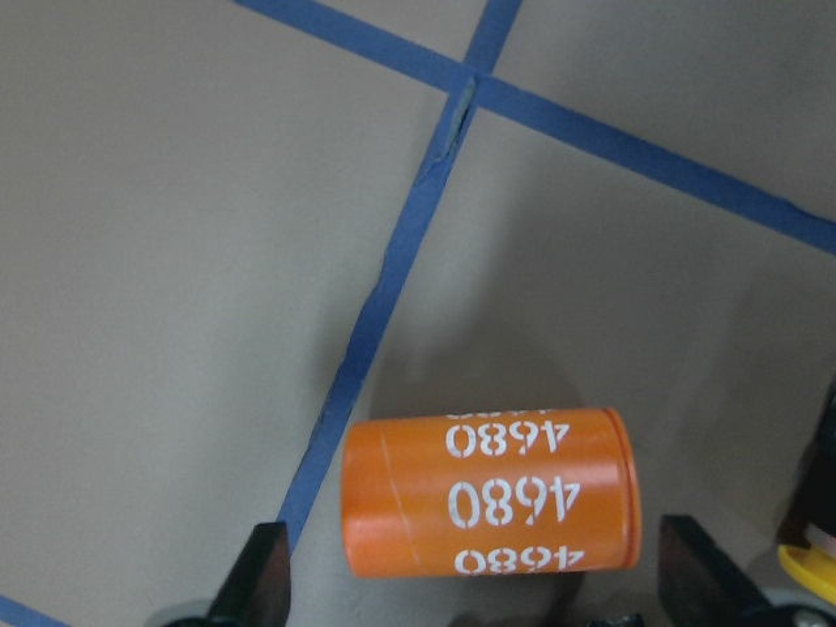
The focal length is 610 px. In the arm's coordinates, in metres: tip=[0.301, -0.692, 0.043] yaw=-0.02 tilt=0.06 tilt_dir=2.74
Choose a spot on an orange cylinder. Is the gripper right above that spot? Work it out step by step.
Orange cylinder: pixel (489, 495)
Where the gripper would land: (468, 529)
Offset right in the image ≈ 0.005 m
Offset up in the image ≈ 0.008 m
Image right, in the arm's axes = (cos(yaw), sin(yaw)) = (cos(-0.02), sin(-0.02)) = (1.000, -0.020)
Image up, in the arm's axes = (-sin(yaw), cos(yaw)) = (0.020, 1.000)
Move = offset right × image right + offset up × image up = 0.005 × (1.000, -0.020) + 0.008 × (0.020, 1.000) = (0.005, 0.008) m
Goal = tip + move = (0.301, -0.692) + (0.005, 0.008) = (0.306, -0.684) m
Length of the move = √(0.005² + 0.008²) = 0.009 m
Lined up (within 0.02 m)? 0.009 < 0.02, so yes
